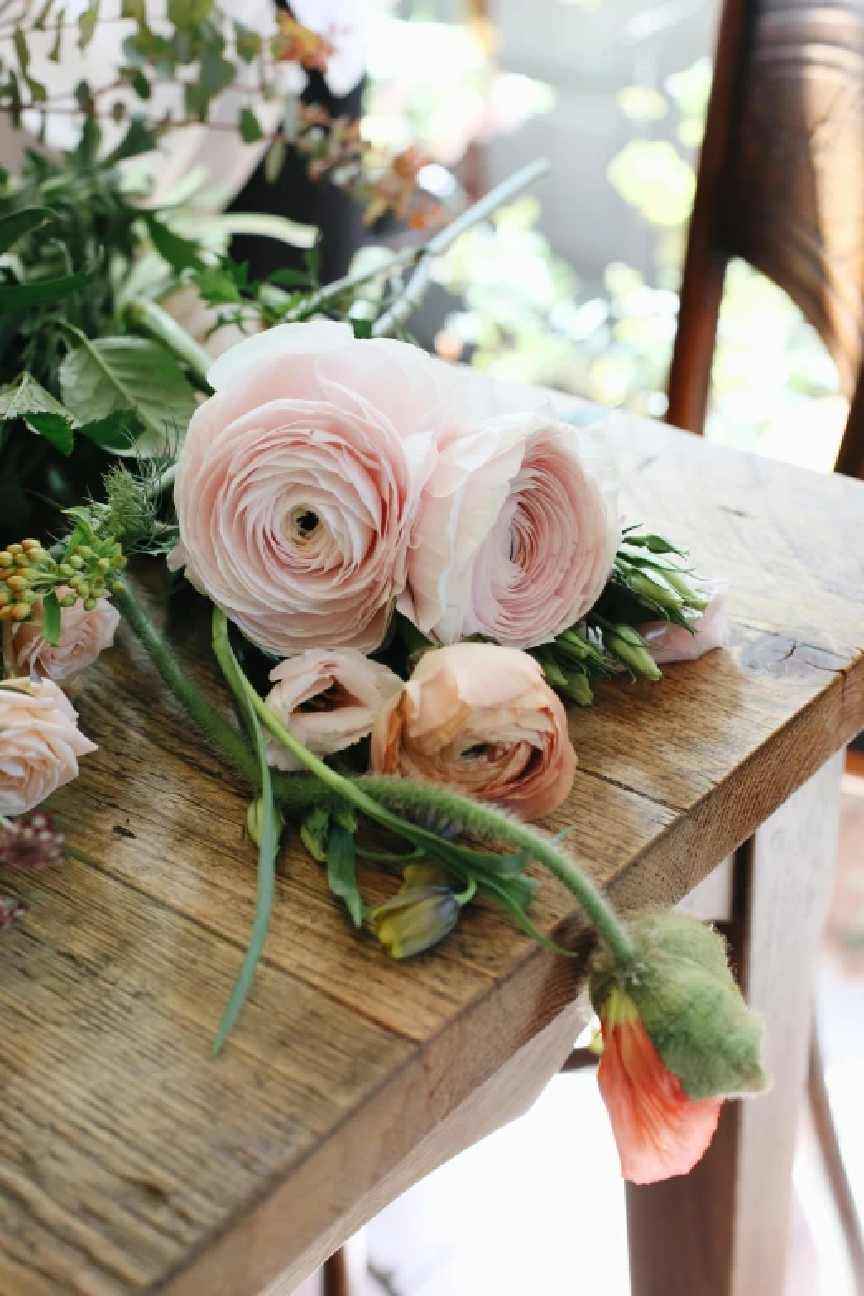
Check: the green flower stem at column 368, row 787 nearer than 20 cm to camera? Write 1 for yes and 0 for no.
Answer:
0
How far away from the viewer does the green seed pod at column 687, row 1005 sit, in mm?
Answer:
375 mm
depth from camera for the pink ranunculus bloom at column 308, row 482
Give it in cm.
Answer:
41.3 cm
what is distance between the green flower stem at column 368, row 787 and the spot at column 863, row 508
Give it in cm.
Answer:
23.3 cm
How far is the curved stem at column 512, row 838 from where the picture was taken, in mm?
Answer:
381 mm
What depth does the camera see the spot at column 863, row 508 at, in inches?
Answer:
22.3 in
